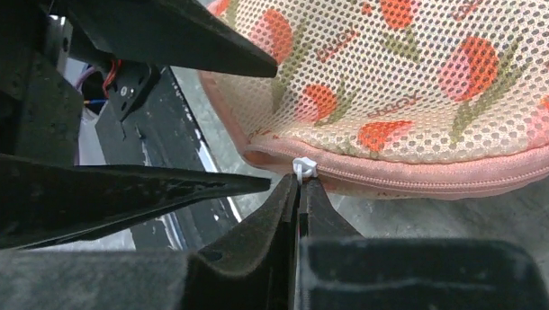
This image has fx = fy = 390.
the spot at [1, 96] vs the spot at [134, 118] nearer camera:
the spot at [1, 96]
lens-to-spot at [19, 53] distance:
5 inches
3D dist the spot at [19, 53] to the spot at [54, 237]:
2 inches
